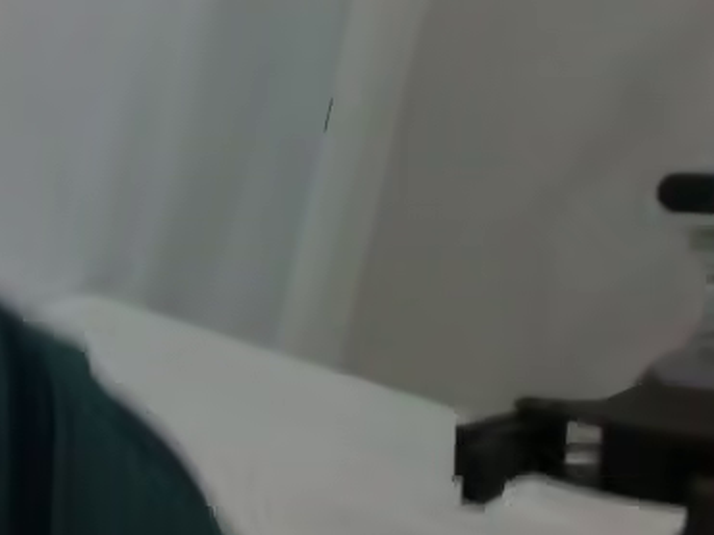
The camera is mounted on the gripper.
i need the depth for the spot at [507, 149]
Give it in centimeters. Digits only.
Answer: 154
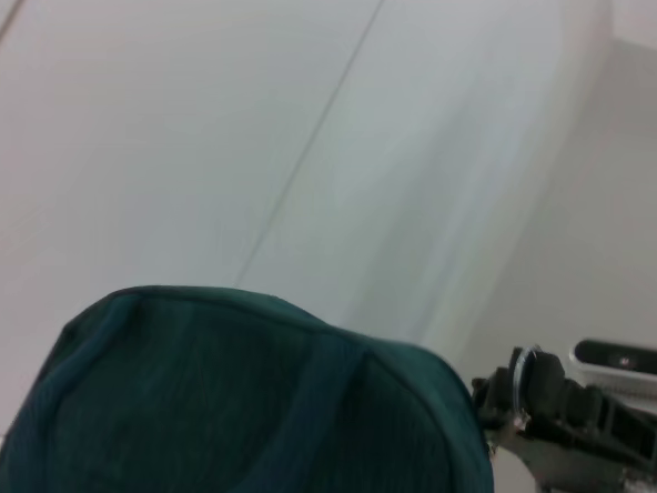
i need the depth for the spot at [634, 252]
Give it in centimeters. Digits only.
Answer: 152
